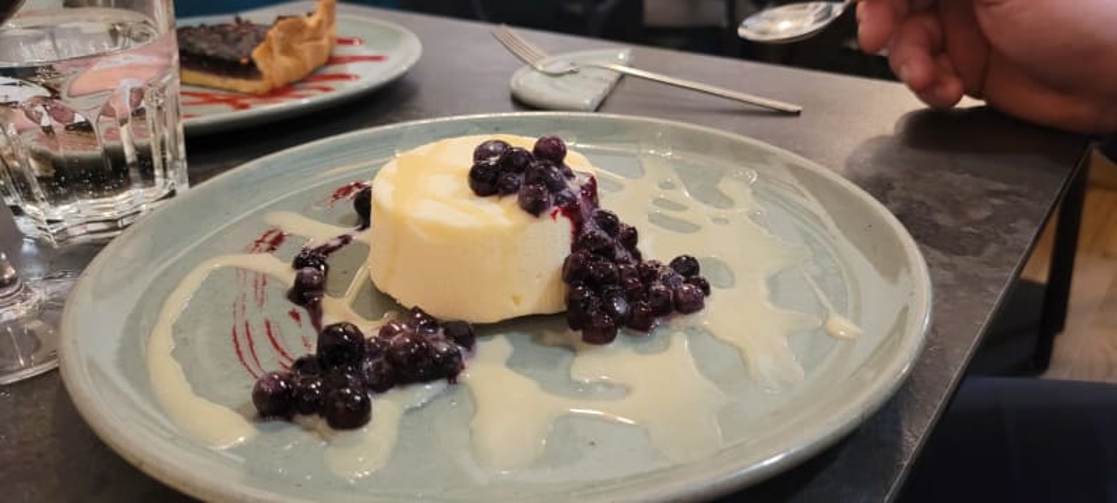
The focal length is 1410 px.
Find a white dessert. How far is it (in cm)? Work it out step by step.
Location: (464, 238)
Endpoints: (374, 193), (564, 288)
Size in the image = sqrt((564 - 374)^2 + (288 - 193)^2) = 212 px
Physical size ≈ 7.4 cm
Distance from the camera = focal length * physical size / size in the image = 1410 * 7.4 / 212 = 49.2 cm
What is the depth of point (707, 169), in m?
0.564
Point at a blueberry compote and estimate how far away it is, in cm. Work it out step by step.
Location: (355, 351)
Endpoints: (252, 393), (467, 323)
Size in the image = sqrt((467 - 252)^2 + (393 - 323)^2) = 226 px
Physical size ≈ 7.1 cm
Distance from the camera = focal length * physical size / size in the image = 1410 * 7.1 / 226 = 44.3 cm
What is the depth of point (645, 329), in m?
0.470
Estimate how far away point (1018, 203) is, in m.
0.575
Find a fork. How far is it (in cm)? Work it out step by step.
Location: (571, 66)
Endpoints: (493, 35), (800, 111)
Size in the image = sqrt((800 - 493)^2 + (111 - 35)^2) = 316 px
Physical size ≈ 16.5 cm
Distance from the camera = focal length * physical size / size in the image = 1410 * 16.5 / 316 = 73.6 cm
